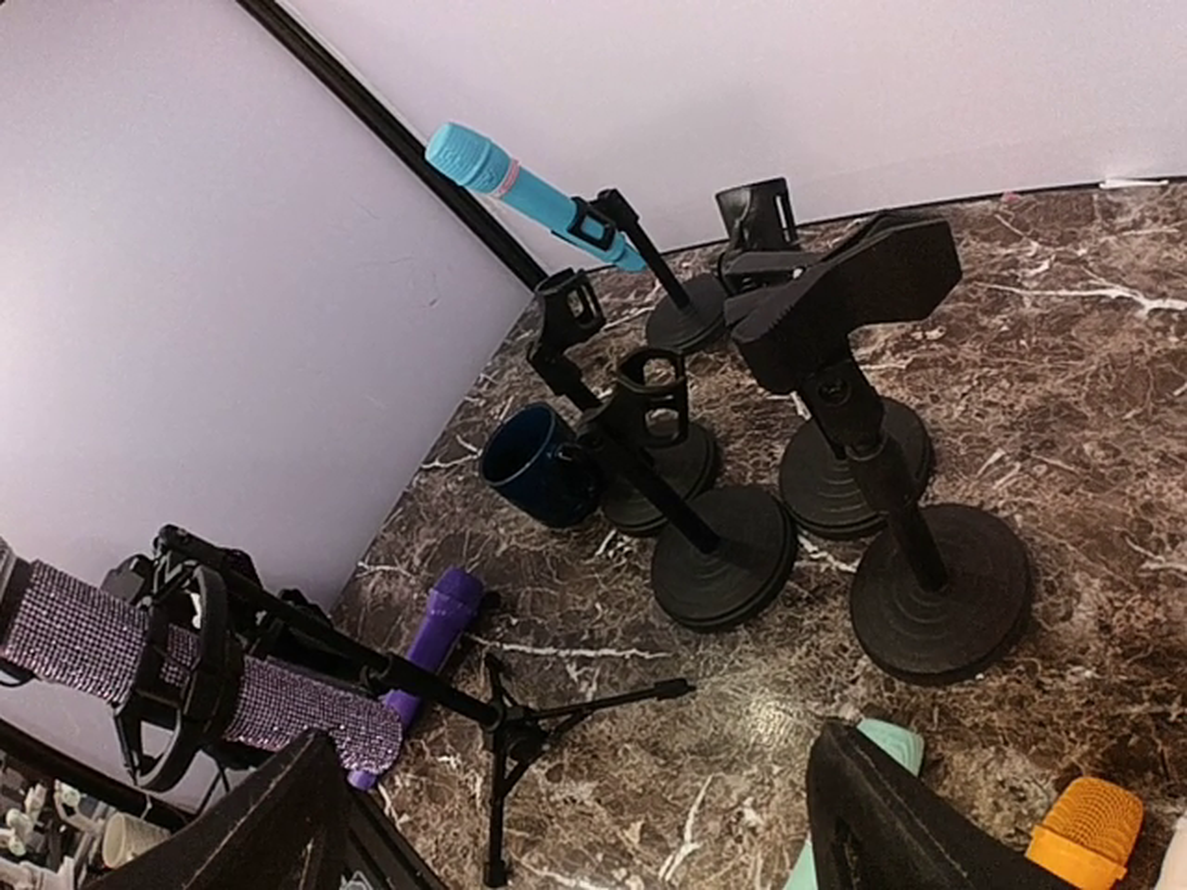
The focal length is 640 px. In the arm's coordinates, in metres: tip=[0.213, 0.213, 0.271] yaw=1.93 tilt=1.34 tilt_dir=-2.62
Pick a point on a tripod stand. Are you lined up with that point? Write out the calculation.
Tripod stand: pixel (522, 733)
Spot straight below the gripper: (903, 874)
Offset right in the picture ≈ -0.229 m
Offset up in the picture ≈ 0.142 m
Picture right, in the arm's axes = (cos(yaw), sin(yaw)) = (cos(1.93), sin(1.93)) = (-0.352, 0.936)
Picture up, in the arm's axes = (-sin(yaw), cos(yaw)) = (-0.936, -0.352)
Move = offset right · picture right + offset up · picture up = -0.229 · (-0.352, 0.936) + 0.142 · (-0.936, -0.352) = (-0.052, -0.264) m
Target = tip + move = (0.213, 0.213) + (-0.052, -0.264) = (0.161, -0.051) m
Length of the move = √((-0.052)² + (-0.264)²) = 0.269 m
Lined up (within 0.02 m)? 0.269 ≥ 0.02, so no
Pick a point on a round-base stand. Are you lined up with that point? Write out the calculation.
Round-base stand: pixel (933, 638)
Spot straight below the gripper: (903, 874)
Offset right in the picture ≈ 0.050 m
Offset up in the picture ≈ 0.114 m
Picture right, in the arm's axes = (cos(yaw), sin(yaw)) = (cos(1.93), sin(1.93)) = (-0.352, 0.936)
Picture up, in the arm's axes = (-sin(yaw), cos(yaw)) = (-0.936, -0.352)
Move = offset right · picture right + offset up · picture up = 0.050 · (-0.352, 0.936) + 0.114 · (-0.936, -0.352) = (-0.124, 0.007) m
Target = tip + move = (0.213, 0.213) + (-0.124, 0.007) = (0.089, 0.220) m
Length of the move = √((-0.124)² + 0.007²) = 0.124 m
Lined up (within 0.02 m)? 0.124 ≥ 0.02, so no
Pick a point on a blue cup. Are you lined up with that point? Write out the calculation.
Blue cup: pixel (549, 462)
Spot straight below the gripper: (903, 874)
Offset right in the picture ≈ -0.172 m
Offset up in the picture ≈ 0.348 m
Picture right, in the arm's axes = (cos(yaw), sin(yaw)) = (cos(1.93), sin(1.93)) = (-0.352, 0.936)
Picture up, in the arm's axes = (-sin(yaw), cos(yaw)) = (-0.936, -0.352)
Move = offset right · picture right + offset up · picture up = -0.172 · (-0.352, 0.936) + 0.348 · (-0.936, -0.352) = (-0.265, -0.283) m
Target = tip + move = (0.213, 0.213) + (-0.265, -0.283) = (-0.052, -0.070) m
Length of the move = √((-0.265)² + (-0.283)²) = 0.388 m
Lined up (within 0.02 m)? 0.388 ≥ 0.02, so no
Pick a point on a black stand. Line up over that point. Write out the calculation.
Black stand: pixel (690, 464)
Spot straight below the gripper: (903, 874)
Offset right in the picture ≈ -0.073 m
Offset up in the picture ≈ 0.330 m
Picture right, in the arm's axes = (cos(yaw), sin(yaw)) = (cos(1.93), sin(1.93)) = (-0.352, 0.936)
Picture up, in the arm's axes = (-sin(yaw), cos(yaw)) = (-0.936, -0.352)
Move = offset right · picture right + offset up · picture up = -0.073 · (-0.352, 0.936) + 0.330 · (-0.936, -0.352) = (-0.283, -0.184) m
Target = tip + move = (0.213, 0.213) + (-0.283, -0.184) = (-0.070, 0.029) m
Length of the move = √((-0.283)² + (-0.184)²) = 0.338 m
Lined up to begin with (within 0.02 m)? 0.338 ≥ 0.02, so no
